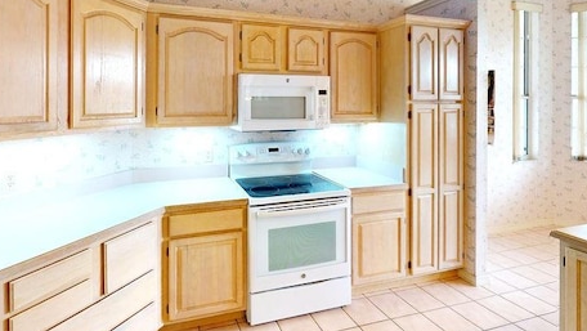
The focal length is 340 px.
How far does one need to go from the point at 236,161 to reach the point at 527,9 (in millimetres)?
3881

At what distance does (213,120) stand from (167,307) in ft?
4.25

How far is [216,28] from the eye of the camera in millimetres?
2352

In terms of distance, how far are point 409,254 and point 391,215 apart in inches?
15.3

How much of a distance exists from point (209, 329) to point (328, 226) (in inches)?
43.1

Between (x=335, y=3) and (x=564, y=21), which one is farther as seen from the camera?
(x=564, y=21)

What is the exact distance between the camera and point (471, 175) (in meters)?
3.08

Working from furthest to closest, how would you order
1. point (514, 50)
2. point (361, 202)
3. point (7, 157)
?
1. point (514, 50)
2. point (361, 202)
3. point (7, 157)

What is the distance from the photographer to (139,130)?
98.0 inches

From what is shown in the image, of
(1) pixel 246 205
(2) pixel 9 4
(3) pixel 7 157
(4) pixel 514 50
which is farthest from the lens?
(4) pixel 514 50

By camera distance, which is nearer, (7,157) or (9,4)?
(9,4)

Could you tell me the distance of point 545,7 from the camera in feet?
14.2

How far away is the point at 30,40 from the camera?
1.38 metres

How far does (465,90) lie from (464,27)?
524mm

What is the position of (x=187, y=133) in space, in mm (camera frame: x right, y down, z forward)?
(-879, -266, 2657)

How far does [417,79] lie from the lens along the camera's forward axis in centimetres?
281

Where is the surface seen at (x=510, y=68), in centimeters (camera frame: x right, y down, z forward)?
(245, -113, 418)

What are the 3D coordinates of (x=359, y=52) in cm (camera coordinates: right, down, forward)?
(54, -97, 291)

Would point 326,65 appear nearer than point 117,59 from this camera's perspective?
No

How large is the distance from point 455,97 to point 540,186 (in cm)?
241

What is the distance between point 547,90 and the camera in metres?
4.45

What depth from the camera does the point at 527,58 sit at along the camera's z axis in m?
4.38

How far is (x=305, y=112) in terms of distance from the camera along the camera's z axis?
2.66 metres
